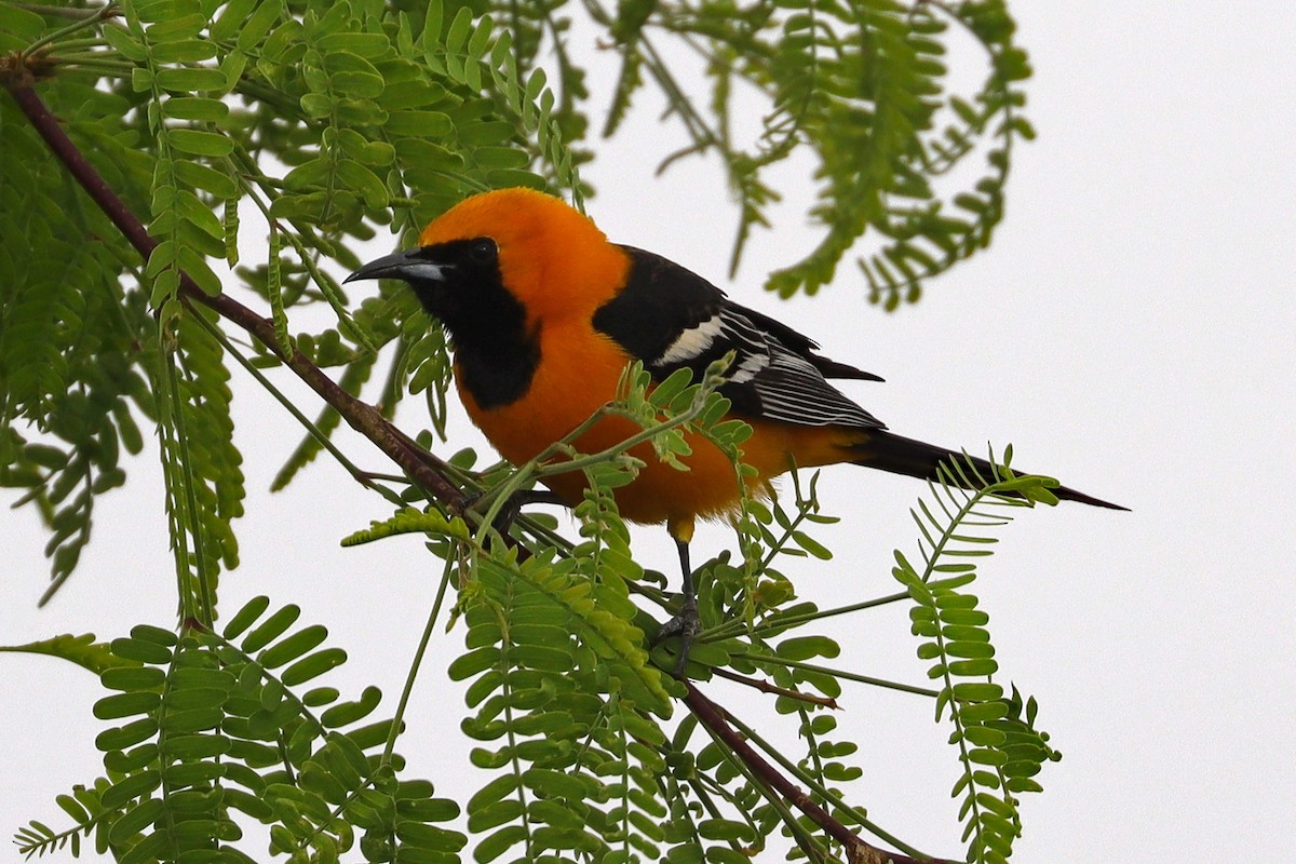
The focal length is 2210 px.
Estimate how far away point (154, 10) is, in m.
0.384
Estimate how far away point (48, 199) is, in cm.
43.8
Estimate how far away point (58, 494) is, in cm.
49.3
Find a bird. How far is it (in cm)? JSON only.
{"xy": [611, 318], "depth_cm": 53.1}
